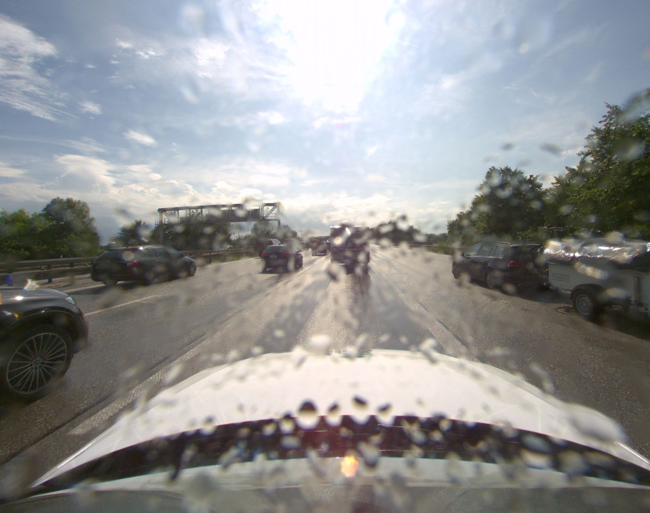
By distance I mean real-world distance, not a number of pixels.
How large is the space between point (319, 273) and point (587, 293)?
1034cm

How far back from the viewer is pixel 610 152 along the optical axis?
1531cm

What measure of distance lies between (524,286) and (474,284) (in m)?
2.26

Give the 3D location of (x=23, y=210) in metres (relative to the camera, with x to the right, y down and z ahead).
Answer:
(-43.92, -6.78, 45.51)

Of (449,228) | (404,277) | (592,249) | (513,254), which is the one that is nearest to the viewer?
(592,249)

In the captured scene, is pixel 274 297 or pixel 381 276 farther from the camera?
pixel 381 276

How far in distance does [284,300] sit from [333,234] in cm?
850

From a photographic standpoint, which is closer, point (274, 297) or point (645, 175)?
point (274, 297)

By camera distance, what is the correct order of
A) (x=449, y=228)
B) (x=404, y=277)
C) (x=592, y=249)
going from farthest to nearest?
(x=449, y=228)
(x=404, y=277)
(x=592, y=249)

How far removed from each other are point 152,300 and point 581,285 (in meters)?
10.0

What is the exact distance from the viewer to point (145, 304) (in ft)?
25.9

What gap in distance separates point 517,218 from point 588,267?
25439mm

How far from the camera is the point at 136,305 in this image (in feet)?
25.4

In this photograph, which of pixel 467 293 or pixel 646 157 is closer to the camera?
pixel 467 293

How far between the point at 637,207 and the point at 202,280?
2197 centimetres

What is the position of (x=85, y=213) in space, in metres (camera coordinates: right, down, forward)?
(-33.04, -6.04, 42.68)

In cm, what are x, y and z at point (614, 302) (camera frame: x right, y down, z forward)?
(470, 74, 449)

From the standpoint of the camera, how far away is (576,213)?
57.2 feet

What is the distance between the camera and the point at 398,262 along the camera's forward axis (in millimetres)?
19824

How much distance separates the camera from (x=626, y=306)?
4710 mm

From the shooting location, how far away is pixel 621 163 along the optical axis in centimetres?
1522

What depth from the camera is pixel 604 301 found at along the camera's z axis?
4.72 metres

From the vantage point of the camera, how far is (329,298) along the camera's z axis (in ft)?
25.8
